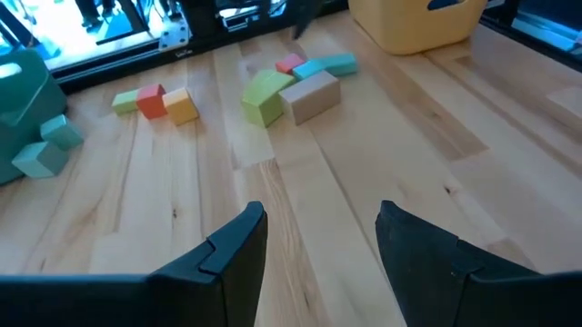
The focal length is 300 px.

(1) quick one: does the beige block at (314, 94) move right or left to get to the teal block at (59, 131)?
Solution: left
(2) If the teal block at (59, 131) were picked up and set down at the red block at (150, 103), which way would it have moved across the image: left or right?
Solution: right
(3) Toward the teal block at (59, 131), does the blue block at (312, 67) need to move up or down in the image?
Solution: down
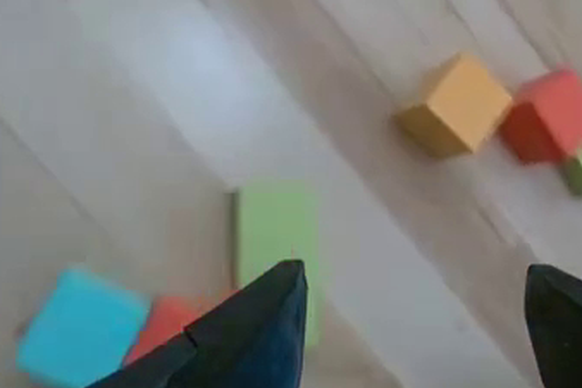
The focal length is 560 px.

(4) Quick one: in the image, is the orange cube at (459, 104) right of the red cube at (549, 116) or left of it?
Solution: left
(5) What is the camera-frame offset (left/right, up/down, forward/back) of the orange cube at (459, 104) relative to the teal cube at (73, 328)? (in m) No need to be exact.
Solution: 0.13 m right; 0.08 m up; 0.05 m forward
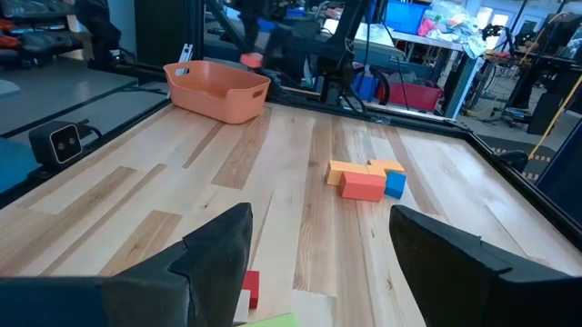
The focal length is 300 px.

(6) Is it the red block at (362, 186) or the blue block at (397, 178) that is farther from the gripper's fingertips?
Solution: the blue block
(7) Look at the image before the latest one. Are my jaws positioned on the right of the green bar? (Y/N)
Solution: Y
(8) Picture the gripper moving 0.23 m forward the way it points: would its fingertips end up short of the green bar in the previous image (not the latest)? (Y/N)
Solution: N
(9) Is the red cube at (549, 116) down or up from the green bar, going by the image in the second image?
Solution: up
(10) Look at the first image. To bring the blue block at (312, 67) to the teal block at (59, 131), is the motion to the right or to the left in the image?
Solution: left
